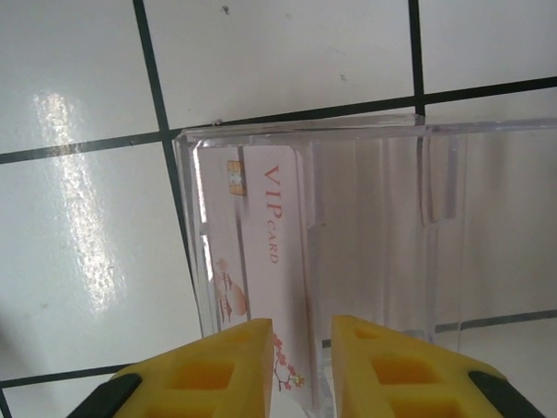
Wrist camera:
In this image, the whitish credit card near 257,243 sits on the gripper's left.
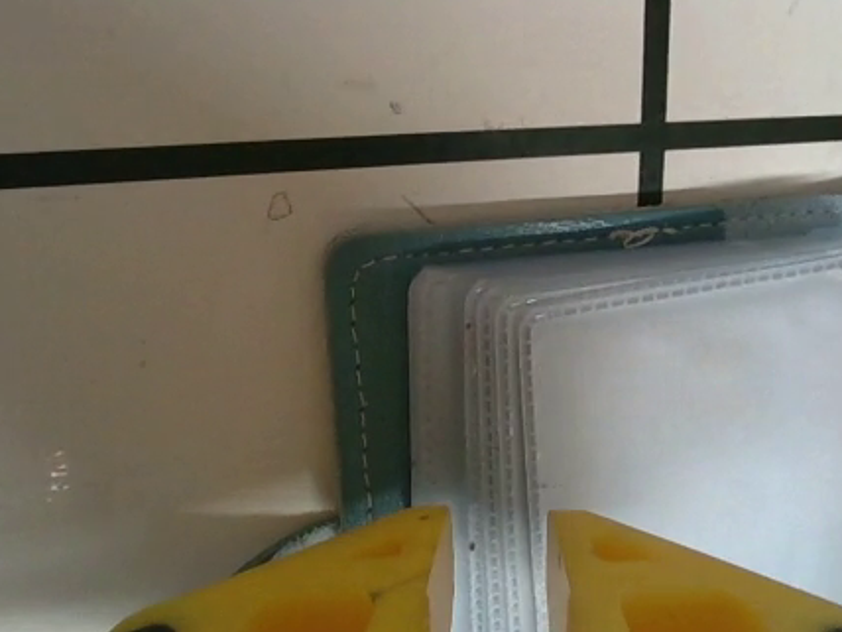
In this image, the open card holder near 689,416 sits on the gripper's right.
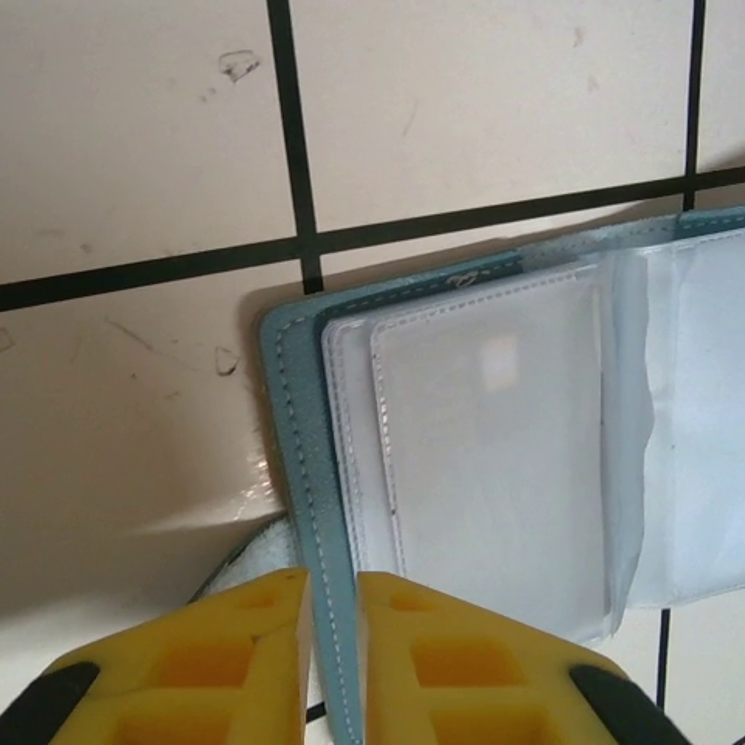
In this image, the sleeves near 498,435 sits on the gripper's right.
